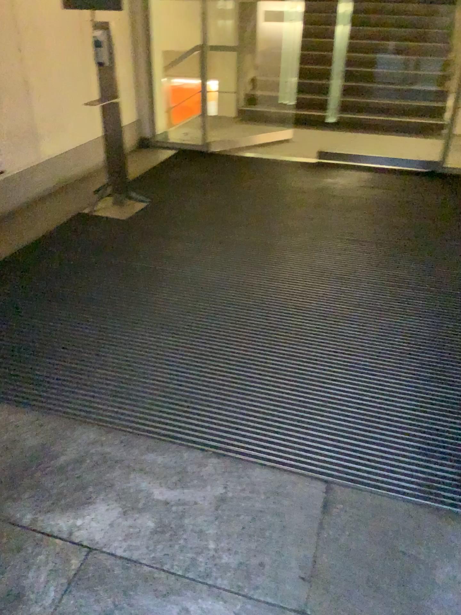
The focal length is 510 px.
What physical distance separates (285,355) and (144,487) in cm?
99

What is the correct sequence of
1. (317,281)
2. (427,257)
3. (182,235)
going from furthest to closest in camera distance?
1. (182,235)
2. (427,257)
3. (317,281)

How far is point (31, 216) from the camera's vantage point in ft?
13.0

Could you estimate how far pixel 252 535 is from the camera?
1.63 meters

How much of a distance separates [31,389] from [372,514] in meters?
1.47

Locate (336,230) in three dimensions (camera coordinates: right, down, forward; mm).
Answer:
(807, -531, 3857)

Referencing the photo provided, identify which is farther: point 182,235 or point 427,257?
point 182,235

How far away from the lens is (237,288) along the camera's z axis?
10.1 ft

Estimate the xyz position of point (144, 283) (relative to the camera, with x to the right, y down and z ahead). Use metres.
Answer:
(-0.52, -0.10, 3.09)

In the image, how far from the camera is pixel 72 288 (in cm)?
301

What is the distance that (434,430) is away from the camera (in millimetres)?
2057

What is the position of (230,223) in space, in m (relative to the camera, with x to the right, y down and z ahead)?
(0.01, -0.60, 3.94)

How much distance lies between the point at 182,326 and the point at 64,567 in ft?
4.48

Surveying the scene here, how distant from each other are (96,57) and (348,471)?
346 centimetres

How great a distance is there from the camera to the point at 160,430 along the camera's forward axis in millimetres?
2033

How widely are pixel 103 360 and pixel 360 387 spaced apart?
3.94 ft

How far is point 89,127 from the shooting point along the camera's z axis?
4.73 metres

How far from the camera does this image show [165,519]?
5.52ft

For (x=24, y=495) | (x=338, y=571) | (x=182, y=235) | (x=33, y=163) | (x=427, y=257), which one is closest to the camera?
(x=338, y=571)

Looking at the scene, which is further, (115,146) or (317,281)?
(115,146)

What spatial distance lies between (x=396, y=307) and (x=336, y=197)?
187 cm

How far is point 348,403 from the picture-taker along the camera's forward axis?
7.21ft
